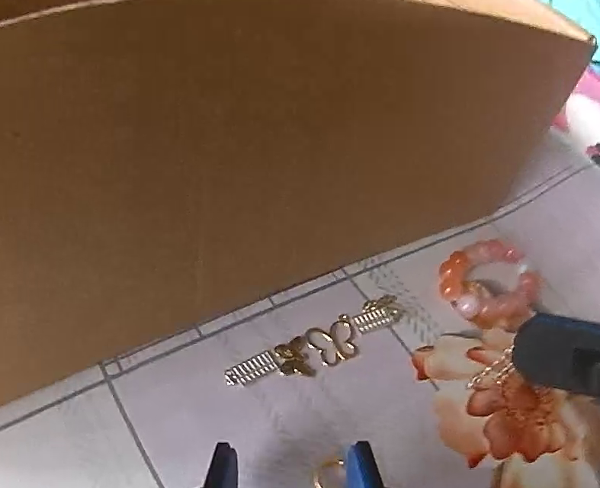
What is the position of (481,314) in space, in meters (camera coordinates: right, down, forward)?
(0.077, 0.027, 0.187)

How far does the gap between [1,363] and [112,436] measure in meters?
0.041

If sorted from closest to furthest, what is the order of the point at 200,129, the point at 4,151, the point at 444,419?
1. the point at 4,151
2. the point at 200,129
3. the point at 444,419

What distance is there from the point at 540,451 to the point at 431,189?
0.111 metres

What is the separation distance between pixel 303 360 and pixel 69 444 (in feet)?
0.275

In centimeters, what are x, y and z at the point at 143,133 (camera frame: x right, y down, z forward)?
(-3.1, -2.3, 9.0)

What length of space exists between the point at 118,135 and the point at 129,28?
2.3cm

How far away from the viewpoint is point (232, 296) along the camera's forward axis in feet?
0.523

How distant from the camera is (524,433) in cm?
15.6

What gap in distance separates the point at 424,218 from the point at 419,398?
0.079 m

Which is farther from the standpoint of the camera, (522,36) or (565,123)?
(565,123)

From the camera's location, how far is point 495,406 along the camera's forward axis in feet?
0.533

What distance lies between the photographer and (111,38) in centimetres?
7.0

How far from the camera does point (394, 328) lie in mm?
178

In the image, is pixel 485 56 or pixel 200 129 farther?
pixel 485 56

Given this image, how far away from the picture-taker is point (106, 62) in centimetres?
7.3

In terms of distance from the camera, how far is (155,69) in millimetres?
80

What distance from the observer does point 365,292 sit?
18.7 centimetres

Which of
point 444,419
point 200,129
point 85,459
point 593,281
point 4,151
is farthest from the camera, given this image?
point 593,281

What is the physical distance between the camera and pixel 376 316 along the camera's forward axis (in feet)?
0.585

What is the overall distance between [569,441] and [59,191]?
196 millimetres

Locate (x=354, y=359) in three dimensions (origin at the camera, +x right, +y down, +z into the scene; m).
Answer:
(0.020, 0.041, 0.164)

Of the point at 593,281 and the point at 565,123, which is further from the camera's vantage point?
the point at 565,123
